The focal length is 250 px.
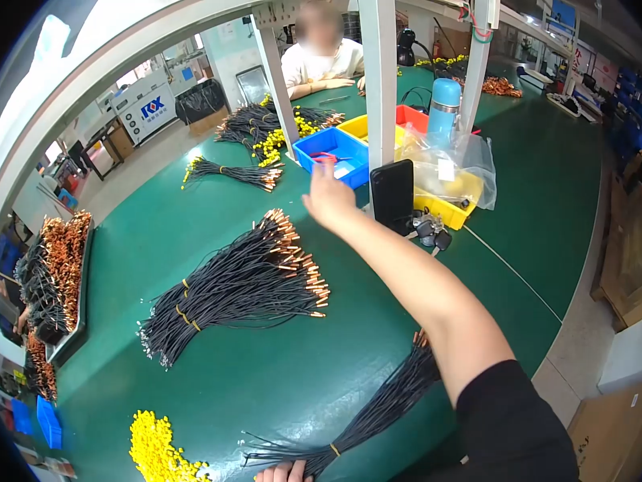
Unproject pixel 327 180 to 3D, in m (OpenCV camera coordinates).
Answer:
(0.010, -0.100, 0.400)

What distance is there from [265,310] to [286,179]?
1.151 ft

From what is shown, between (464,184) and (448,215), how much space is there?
11.1 centimetres

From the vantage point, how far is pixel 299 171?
25.10 inches

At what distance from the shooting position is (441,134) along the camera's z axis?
1.490 feet

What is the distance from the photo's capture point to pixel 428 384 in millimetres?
295

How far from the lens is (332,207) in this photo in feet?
1.197

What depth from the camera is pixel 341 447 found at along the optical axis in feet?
0.861

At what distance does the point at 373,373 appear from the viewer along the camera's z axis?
1.113 feet

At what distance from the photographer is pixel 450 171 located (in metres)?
0.448

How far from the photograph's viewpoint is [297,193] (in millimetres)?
598

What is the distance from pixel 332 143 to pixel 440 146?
311 millimetres

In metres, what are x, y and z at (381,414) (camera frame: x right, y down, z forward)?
(0.082, 0.247, 0.277)

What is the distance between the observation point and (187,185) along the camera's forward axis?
71.9 cm

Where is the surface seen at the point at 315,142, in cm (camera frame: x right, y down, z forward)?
(-1.8, -27.1, 63.4)
